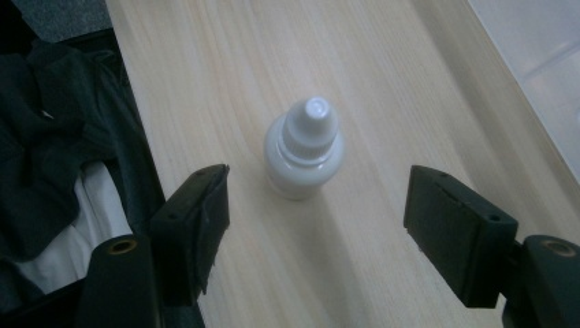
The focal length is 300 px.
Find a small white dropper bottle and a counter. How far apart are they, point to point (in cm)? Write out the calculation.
Small white dropper bottle: at (304, 148), depth ≈ 9.1 cm
Counter: at (382, 82), depth ≈ 17.3 cm
Offset across the image ≈ 6.5 cm
Depth offset = 17.3 - 9.1 = 8.2 cm
Distance = √(offset across the image² + depth offset²) = √(6.5² + 8.2²) = 10.5 cm
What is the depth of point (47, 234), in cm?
19.8
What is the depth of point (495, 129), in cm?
17.0
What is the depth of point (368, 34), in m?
0.180
